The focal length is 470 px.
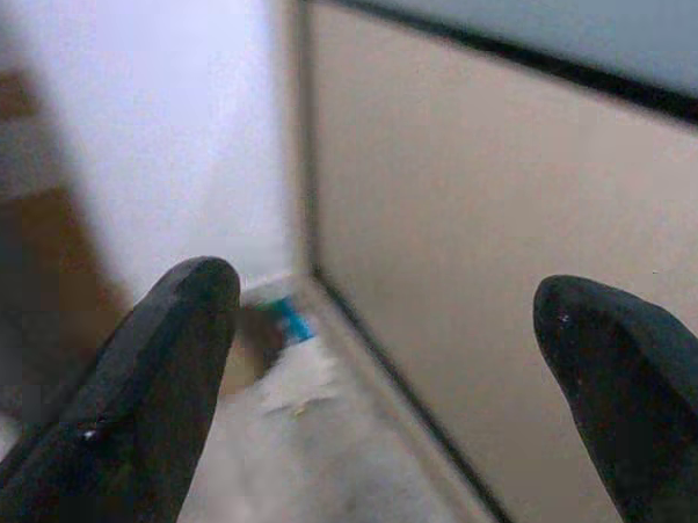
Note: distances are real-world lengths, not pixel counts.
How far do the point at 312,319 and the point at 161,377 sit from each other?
1015 mm

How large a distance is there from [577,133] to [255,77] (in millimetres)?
632

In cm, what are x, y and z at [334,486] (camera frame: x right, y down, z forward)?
(-2.5, 38.8, 82.0)

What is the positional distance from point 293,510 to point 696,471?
0.845 metres

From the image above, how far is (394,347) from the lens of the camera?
2.833 ft

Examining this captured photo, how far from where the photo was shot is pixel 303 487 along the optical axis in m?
0.819

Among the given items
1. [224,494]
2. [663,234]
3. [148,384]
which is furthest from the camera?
[224,494]

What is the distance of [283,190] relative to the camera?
1007 mm

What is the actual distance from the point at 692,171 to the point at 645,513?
319 millimetres

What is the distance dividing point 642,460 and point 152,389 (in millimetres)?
71

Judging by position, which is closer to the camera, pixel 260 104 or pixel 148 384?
pixel 148 384

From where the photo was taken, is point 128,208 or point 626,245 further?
point 128,208

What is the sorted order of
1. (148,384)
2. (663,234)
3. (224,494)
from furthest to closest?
(224,494), (663,234), (148,384)

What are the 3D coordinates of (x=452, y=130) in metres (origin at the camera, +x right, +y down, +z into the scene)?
(0.115, -0.145, 0.518)

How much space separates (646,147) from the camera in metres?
0.332

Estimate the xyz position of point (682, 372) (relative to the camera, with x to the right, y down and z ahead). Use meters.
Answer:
(0.044, 0.015, 0.062)

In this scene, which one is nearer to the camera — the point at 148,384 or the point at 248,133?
the point at 148,384

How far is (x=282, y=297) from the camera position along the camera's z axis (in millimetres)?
1123

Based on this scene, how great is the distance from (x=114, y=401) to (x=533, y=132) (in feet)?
1.417

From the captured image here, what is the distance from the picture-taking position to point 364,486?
0.819 metres

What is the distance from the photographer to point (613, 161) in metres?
0.357

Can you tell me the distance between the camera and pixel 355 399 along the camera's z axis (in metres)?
0.929

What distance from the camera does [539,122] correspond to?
0.410 m
